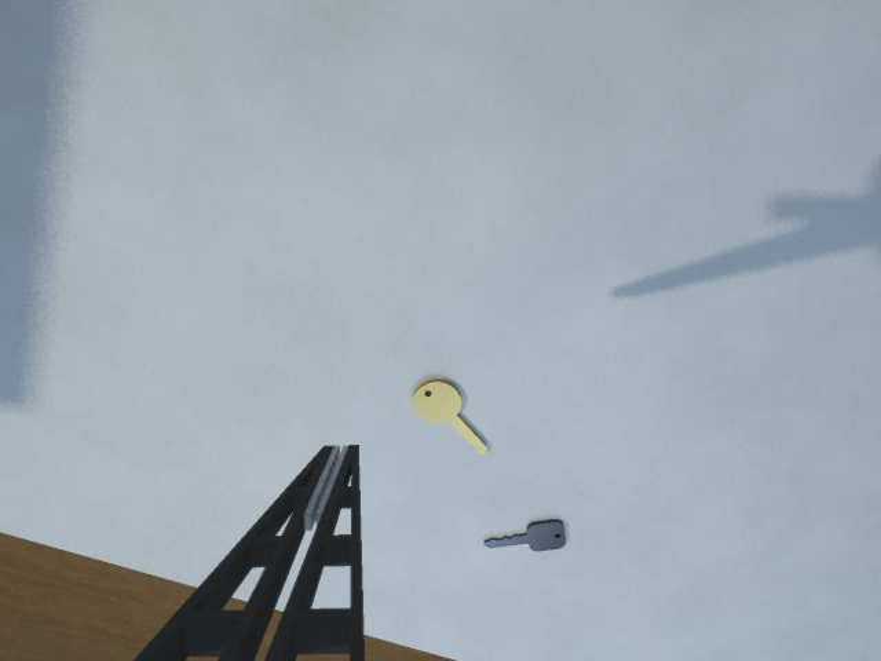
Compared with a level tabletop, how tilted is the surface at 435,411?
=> 0°
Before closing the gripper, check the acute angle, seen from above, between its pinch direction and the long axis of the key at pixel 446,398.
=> 42°
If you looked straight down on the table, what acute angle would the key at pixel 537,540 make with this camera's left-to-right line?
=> 10°
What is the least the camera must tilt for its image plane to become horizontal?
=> 25°
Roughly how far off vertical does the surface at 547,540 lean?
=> 89°
